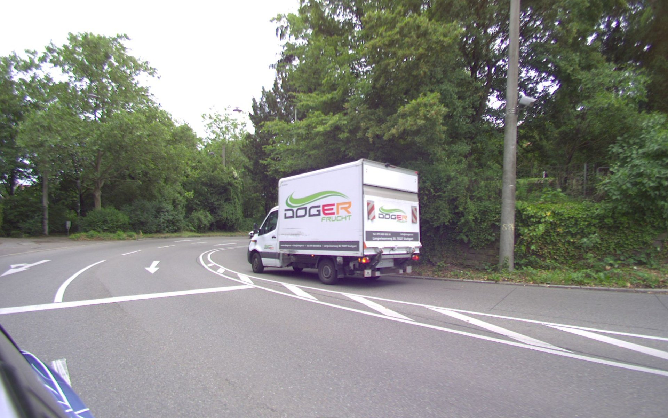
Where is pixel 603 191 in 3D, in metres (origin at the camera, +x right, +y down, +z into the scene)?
(7.56, -0.44, 9.54)

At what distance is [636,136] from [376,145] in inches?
283

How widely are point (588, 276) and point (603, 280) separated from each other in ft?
0.95

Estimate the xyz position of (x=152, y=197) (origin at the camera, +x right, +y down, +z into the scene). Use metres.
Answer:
(-17.61, -0.98, 34.77)

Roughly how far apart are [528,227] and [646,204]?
8.29ft

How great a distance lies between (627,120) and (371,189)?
281 inches

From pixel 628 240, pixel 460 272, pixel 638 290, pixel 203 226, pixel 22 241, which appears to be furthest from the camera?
pixel 203 226

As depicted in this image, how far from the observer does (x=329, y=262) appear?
9.76 m

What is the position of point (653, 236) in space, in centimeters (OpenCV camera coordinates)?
(779, 67, 833)

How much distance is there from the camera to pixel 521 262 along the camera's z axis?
9.50 meters

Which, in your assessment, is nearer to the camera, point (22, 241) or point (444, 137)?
point (444, 137)

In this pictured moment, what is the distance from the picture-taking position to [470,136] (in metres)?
12.5

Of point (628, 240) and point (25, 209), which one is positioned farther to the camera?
point (25, 209)

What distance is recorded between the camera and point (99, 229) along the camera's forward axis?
2817 cm

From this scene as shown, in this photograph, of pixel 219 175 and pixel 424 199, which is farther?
pixel 219 175

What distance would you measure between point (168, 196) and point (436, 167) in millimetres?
33049

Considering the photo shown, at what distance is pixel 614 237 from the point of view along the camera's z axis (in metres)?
8.76

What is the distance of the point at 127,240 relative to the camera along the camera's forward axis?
28.4 meters

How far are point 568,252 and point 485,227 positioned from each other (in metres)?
2.12

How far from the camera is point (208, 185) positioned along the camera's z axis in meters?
44.7

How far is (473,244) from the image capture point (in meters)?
10.6

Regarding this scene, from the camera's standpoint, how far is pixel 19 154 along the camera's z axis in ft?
89.1

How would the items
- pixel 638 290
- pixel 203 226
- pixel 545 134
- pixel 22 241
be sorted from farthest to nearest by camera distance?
pixel 203 226 → pixel 22 241 → pixel 545 134 → pixel 638 290
